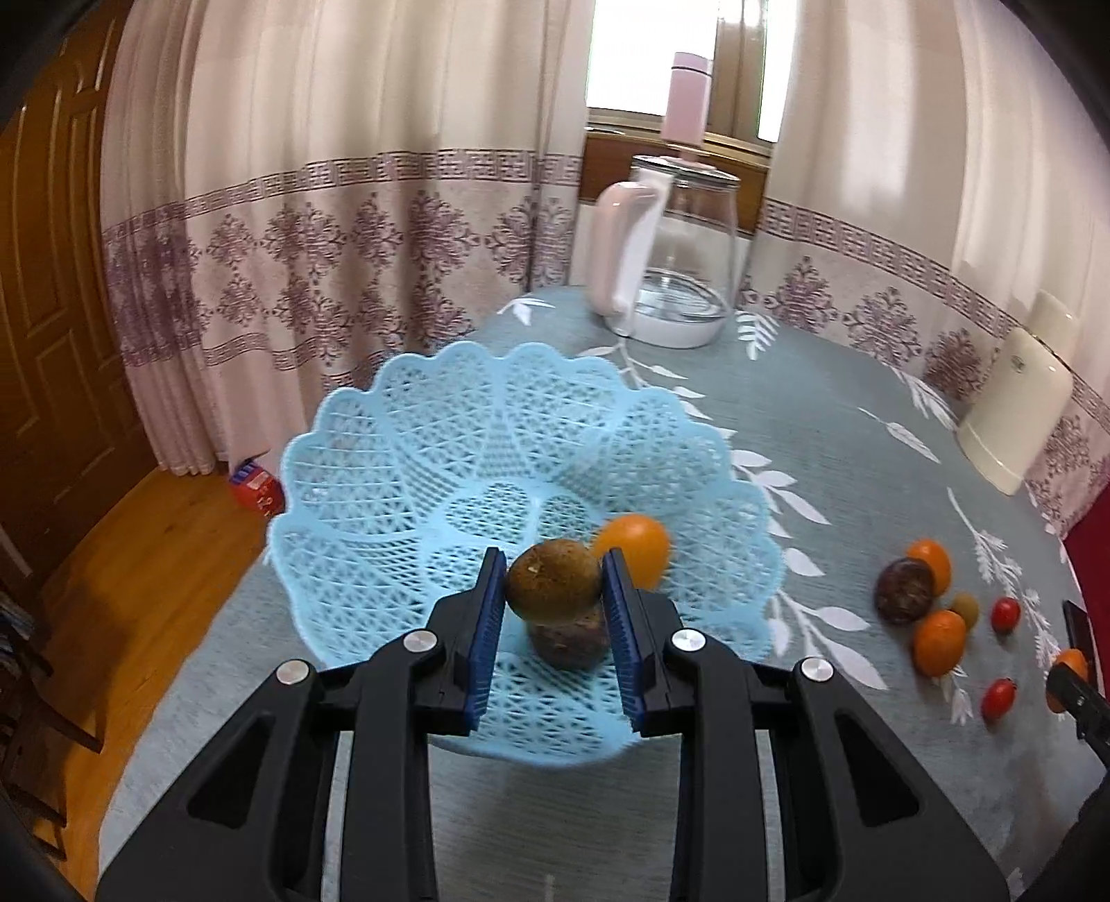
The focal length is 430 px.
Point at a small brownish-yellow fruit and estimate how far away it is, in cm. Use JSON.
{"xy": [553, 583], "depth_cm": 10.8}
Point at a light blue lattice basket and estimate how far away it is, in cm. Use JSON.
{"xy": [464, 449], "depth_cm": 23.8}
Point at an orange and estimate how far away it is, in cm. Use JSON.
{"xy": [642, 537], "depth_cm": 18.3}
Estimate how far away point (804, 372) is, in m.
0.405
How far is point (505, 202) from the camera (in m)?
0.533
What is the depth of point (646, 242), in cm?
35.6
